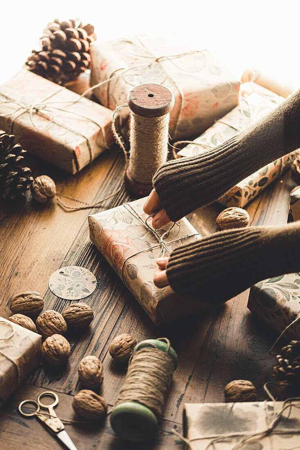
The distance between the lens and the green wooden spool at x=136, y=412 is 70.5 cm.
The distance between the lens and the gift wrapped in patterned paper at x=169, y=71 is 107.1 cm.
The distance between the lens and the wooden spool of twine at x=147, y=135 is 93.6 cm.
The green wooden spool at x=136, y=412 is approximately 4.5 cm in width.
